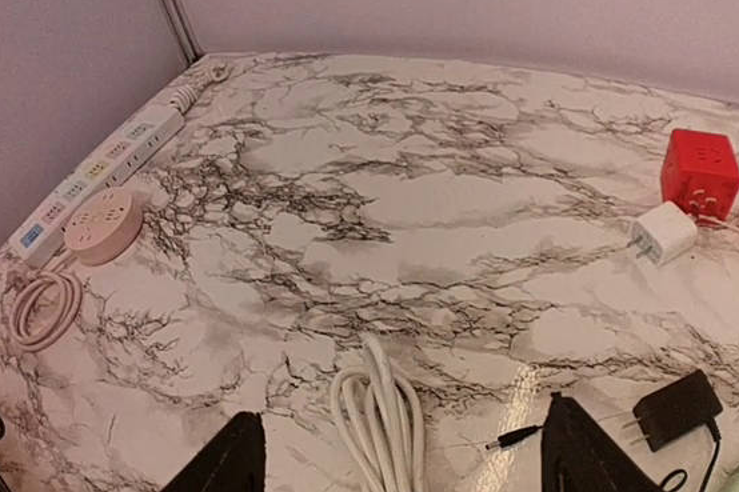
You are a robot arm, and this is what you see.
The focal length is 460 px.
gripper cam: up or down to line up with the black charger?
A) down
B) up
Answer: A)
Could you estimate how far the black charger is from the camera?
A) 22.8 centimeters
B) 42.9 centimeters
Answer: A)
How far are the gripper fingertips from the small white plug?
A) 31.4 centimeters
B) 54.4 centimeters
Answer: A)
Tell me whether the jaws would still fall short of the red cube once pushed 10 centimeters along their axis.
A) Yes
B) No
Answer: A)
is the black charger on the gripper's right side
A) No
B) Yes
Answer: B)
